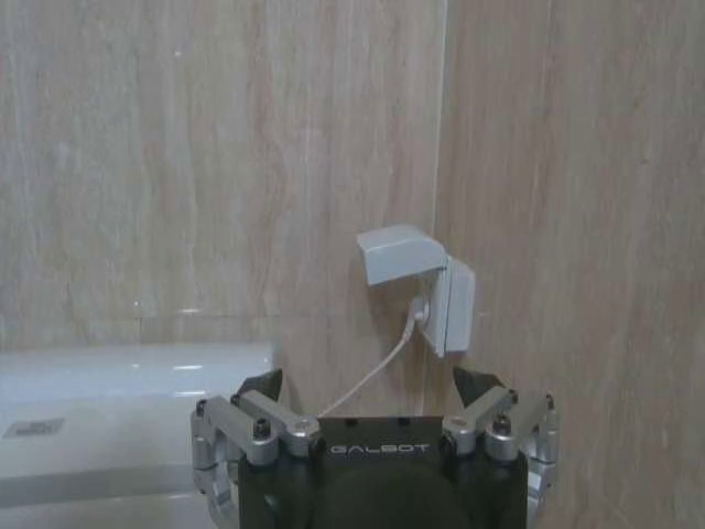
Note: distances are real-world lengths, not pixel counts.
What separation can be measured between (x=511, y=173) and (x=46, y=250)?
0.64m

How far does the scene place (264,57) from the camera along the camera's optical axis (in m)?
0.52

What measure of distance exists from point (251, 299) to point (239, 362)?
0.15 m

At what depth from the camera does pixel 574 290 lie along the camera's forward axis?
1.042 feet

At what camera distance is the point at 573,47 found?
318 mm

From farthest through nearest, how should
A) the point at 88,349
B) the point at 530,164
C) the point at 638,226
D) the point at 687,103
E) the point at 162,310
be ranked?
the point at 162,310, the point at 88,349, the point at 530,164, the point at 638,226, the point at 687,103

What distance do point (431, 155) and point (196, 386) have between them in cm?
42.5

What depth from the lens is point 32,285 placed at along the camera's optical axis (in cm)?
51.5

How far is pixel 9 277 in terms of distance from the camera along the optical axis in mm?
506

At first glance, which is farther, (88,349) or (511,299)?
(88,349)

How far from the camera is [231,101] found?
527mm

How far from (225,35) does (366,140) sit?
233mm

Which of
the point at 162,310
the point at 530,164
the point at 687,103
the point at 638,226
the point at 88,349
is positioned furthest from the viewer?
the point at 162,310

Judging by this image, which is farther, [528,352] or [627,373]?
[528,352]

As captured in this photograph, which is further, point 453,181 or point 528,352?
point 453,181

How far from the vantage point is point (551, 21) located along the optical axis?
0.35 metres

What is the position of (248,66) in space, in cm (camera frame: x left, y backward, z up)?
(15.8, -52.0, 22.4)

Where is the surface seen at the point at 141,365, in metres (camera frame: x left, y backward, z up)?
(0.258, -0.424, -0.085)

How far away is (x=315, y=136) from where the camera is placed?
54.9 cm

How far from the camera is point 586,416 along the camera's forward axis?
0.30 m

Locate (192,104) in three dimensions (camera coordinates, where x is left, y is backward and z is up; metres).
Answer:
(0.241, -0.519, 0.183)

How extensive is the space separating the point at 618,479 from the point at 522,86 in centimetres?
29.6

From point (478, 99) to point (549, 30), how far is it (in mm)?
131
